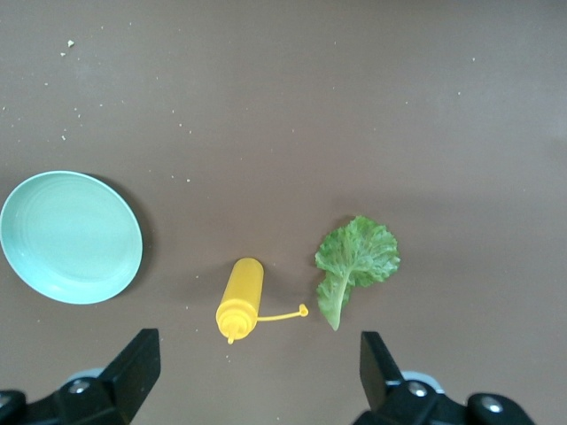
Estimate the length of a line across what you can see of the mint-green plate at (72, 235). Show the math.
True span: about 19.9 cm
Edge pixels: (18, 185), (122, 289)
Span in pixels = sqrt((122 - 18)^2 + (289 - 185)^2) = 147 px
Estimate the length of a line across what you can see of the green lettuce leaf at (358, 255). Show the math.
True span: about 14.1 cm
Edge pixels: (318, 295), (385, 229)
Span in pixels = sqrt((385 - 318)^2 + (295 - 229)^2) = 94 px
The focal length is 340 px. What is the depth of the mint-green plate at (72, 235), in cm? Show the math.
Depth = focal length * true span / span in pixels = 340 * 19.9 / 147 = 46.0 cm
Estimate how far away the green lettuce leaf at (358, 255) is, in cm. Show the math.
Depth = focal length * true span / span in pixels = 340 * 14.1 / 94 = 51.0 cm
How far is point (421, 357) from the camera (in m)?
0.571
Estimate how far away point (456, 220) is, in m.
0.513
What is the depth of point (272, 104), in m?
0.467
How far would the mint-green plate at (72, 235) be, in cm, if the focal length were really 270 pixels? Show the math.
Depth = focal length * true span / span in pixels = 270 * 19.9 / 147 = 36.6 cm
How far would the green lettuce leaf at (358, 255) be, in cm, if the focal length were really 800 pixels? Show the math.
Depth = focal length * true span / span in pixels = 800 * 14.1 / 94 = 120.0 cm
